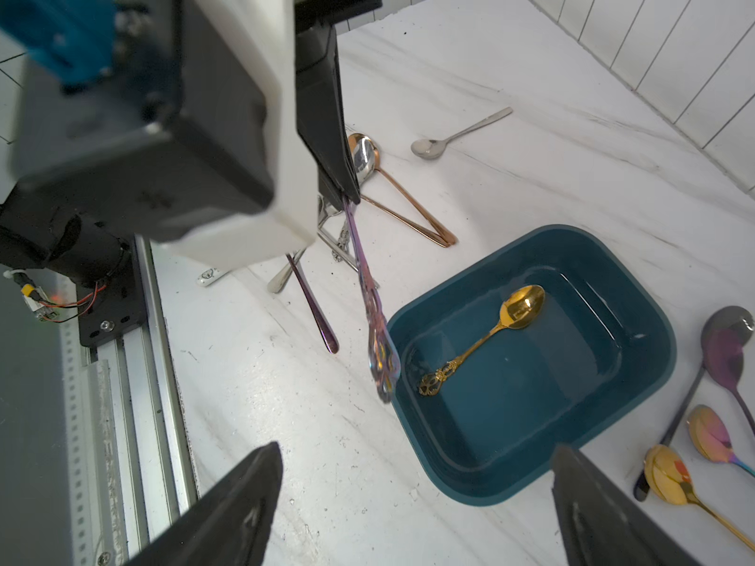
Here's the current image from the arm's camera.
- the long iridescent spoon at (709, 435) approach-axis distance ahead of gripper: 14 centimeters
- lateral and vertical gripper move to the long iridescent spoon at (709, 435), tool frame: right: 26 centimeters, then down: 15 centimeters
